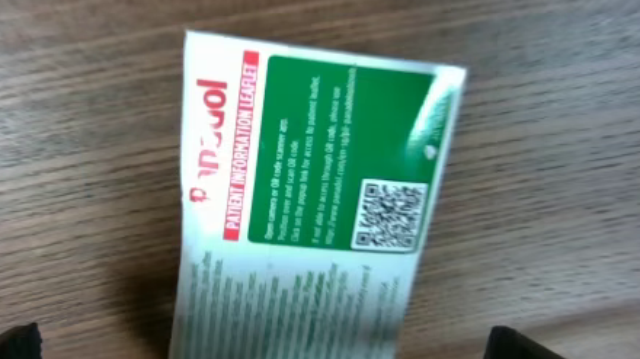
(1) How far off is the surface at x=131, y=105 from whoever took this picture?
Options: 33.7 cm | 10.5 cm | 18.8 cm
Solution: 10.5 cm
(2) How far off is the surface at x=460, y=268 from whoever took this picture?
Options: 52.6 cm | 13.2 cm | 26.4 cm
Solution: 13.2 cm
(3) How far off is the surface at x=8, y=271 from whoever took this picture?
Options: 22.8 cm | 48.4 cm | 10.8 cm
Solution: 10.8 cm
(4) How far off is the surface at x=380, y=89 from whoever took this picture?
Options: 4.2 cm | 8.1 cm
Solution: 8.1 cm
